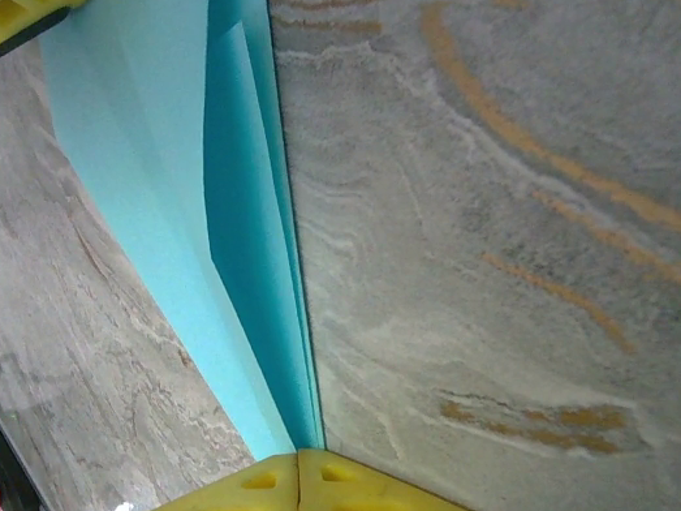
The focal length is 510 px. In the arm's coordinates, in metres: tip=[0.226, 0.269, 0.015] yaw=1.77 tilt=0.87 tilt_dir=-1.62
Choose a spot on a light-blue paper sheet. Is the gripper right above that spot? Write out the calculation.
Light-blue paper sheet: at (160, 71)
Where the gripper would land: (313, 471)
Offset right in the picture ~ -0.038 m
Offset up in the picture ~ 0.074 m
Picture right, in the arm's axes = (cos(yaw), sin(yaw)) = (cos(1.77), sin(1.77)) = (-0.198, 0.980)
Picture up, in the arm's axes = (-sin(yaw), cos(yaw)) = (-0.980, -0.198)
Move = offset right * picture right + offset up * picture up = -0.038 * (-0.198, 0.980) + 0.074 * (-0.980, -0.198) = (-0.065, -0.052) m
Target = tip + move = (0.226, 0.269) + (-0.065, -0.052) = (0.161, 0.217) m
Length of the move = sqrt((-0.065)**2 + (-0.052)**2) = 0.083 m
Lined up (within 0.02 m)? 0.083 >= 0.02, so no
